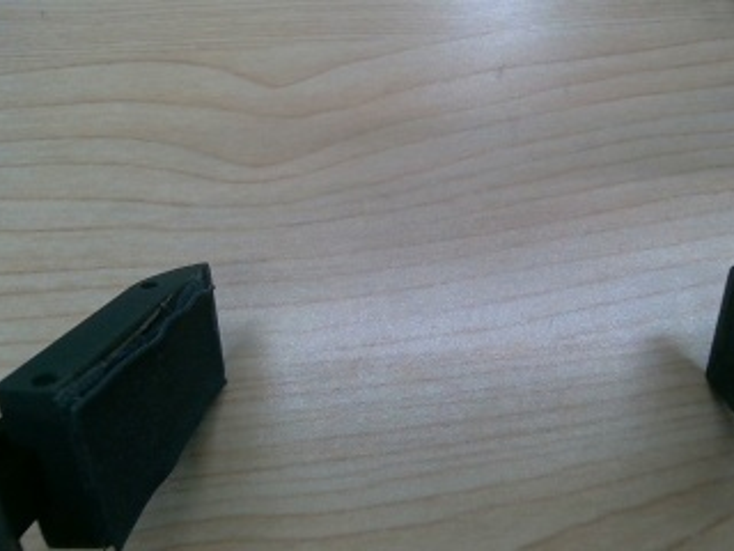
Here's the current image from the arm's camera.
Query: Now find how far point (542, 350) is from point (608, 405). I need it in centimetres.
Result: 1.6 centimetres.
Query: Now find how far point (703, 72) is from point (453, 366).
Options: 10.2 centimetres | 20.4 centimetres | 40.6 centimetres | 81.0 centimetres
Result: 10.2 centimetres
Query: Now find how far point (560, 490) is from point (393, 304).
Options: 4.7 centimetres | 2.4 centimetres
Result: 4.7 centimetres
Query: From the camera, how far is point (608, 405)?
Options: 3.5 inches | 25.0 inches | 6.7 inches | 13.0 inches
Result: 3.5 inches
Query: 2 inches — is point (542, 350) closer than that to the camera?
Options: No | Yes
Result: No
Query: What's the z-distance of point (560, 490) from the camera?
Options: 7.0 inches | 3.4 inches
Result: 3.4 inches
